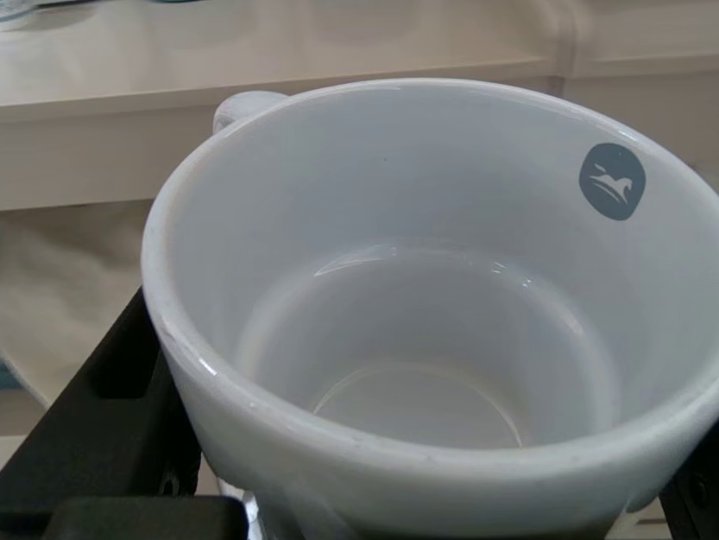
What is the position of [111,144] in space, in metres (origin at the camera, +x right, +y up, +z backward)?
(-0.210, 0.106, -0.476)

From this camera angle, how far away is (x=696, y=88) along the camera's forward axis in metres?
0.43

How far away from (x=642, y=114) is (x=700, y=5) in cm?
11.8

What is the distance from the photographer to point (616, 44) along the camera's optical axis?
1.420 feet

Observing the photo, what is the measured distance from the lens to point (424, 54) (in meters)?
0.44

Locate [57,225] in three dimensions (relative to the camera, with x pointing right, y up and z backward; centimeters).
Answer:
(-43.7, 6.6, -81.5)

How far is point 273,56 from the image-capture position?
0.47 m

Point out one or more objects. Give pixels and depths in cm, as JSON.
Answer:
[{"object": "counter", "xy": [173, 50], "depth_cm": 50.2}]

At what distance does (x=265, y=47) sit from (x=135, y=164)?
0.499ft

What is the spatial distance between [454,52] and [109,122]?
28.6 centimetres

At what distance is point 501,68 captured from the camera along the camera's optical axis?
0.42 m

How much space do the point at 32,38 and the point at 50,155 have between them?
16.9cm

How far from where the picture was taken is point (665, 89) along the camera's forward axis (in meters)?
0.43

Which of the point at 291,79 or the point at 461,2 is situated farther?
the point at 461,2

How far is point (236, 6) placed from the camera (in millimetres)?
575

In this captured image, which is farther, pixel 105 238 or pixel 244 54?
pixel 105 238

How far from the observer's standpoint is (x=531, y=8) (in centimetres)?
44.2

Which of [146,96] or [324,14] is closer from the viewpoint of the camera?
[146,96]
